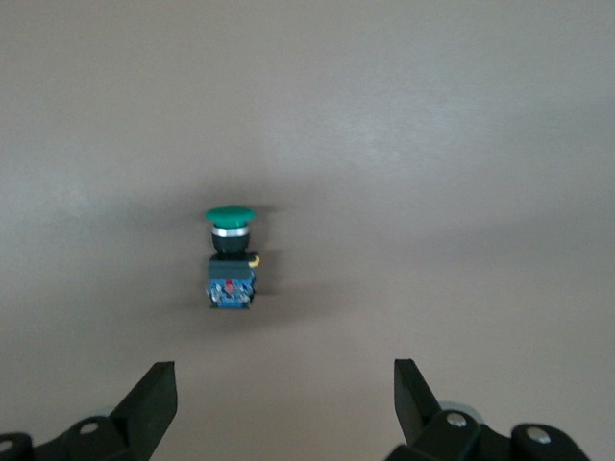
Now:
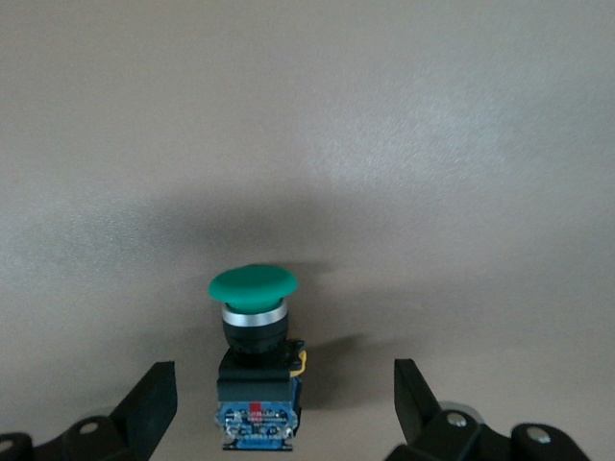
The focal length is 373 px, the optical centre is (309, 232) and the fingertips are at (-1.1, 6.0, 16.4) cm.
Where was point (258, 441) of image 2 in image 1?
[230, 302]
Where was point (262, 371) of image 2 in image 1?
[234, 262]
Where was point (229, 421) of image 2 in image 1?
[213, 290]
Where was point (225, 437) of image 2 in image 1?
[211, 301]
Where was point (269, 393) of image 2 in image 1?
[237, 275]
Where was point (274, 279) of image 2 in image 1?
[242, 211]
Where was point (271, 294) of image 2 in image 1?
[240, 218]
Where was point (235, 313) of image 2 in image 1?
[219, 228]
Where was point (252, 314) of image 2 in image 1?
[228, 229]
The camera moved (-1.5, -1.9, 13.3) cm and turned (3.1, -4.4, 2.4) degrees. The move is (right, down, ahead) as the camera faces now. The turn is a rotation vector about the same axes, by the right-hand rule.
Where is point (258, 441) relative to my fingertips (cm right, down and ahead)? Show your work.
In image 1: (230, 302)
Lens distortion: small
Corrected for the turn = (230, 302) rotated by (-3.1, 4.4, -2.4) degrees = (262, 325)
Disparity in y = 325 − 441 = -116 px
Pixels from centre = 325 − 232 = 93 px
Depth = (focal length × move down − pixels from centre × move ahead) / disparity = (373 × (-1.9) − 93 × 13.3) / (-116) = (-708.7 − 1236.9) / (-116) = -1945.6 / (-116) = 16.8 cm
Right of the camera = (x − centre x) × depth / focal length = (258 − 309) × 16.8 / 373 = -2.3 cm
Down from the camera = (y − centre y) × depth / focal length = (441 − 232) × 16.8 / 373 = 9.4 cm
Offset = (right, down, depth) − fingertips = (-2.3, 9.4, 16.8) − (-1.1, 6.0, 16.4) = (-1.2, 3.4, 0.4) cm
Would closing now pinch that exact spot? no
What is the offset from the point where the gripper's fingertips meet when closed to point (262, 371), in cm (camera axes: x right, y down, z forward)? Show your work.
In image 1: (234, 262)
Lens distortion: small
Corrected for the turn = (234, 262) rotated by (-3.1, 4.4, -2.4) degrees = (265, 284)
Disparity in y = 284 − 371 = -87 px
Pixels from centre = 284 − 232 = 52 px
Depth = (focal length × move down − pixels from centre × move ahead) / disparity = (373 × (-1.9) − 52 × 13.3) / (-87) = (-708.7 − 691.6) / (-87) = -1400.3 / (-87) = 16.1 cm
Right of the camera = (x − centre x) × depth / focal length = (262 − 309) × 16.1 / 373 = -2.0 cm
Down from the camera = (y − centre y) × depth / focal length = (371 − 232) × 16.1 / 373 = 6.0 cm
Offset = (right, down, depth) − fingertips = (-2.0, 6.0, 16.1) − (-1.1, 6.0, 16.4) = (-0.9, 0.0, -0.3) cm
Would closing now pinch that exact spot? yes
